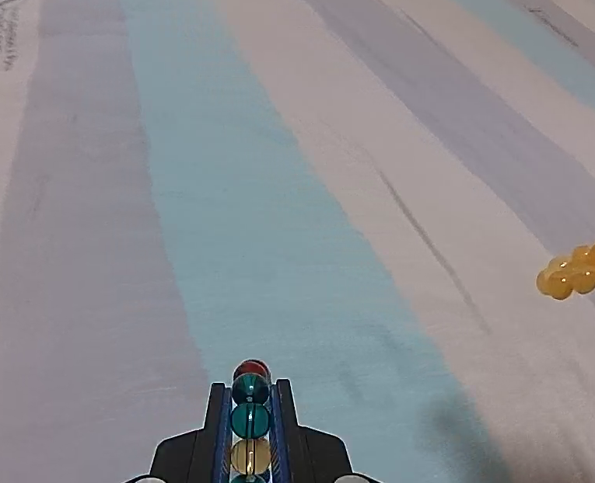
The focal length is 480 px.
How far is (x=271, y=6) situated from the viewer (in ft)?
2.33

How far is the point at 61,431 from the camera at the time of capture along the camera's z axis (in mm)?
250

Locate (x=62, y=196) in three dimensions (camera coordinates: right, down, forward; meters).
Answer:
(-0.214, -0.045, 0.403)

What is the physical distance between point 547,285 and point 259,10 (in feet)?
2.23

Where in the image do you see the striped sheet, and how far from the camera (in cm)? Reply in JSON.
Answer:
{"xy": [252, 165], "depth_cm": 43.8}

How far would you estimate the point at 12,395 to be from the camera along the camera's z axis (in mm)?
263

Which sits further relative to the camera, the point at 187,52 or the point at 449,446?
the point at 187,52

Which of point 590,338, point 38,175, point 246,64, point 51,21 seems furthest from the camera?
point 51,21

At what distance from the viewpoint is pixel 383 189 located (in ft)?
1.38

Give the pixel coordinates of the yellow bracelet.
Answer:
(582, 270)

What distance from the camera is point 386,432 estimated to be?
26.4 centimetres

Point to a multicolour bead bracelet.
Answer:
[250, 445]

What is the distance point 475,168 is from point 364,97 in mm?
162

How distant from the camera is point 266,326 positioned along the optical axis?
314mm

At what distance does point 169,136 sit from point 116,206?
0.362 ft

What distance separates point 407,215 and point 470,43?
44.0 centimetres

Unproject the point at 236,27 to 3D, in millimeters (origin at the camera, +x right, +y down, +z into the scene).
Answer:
(-83, -319, 657)

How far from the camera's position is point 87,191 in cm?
40.8

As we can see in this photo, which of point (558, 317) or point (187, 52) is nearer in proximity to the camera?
point (558, 317)

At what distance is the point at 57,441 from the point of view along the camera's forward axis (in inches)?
9.63
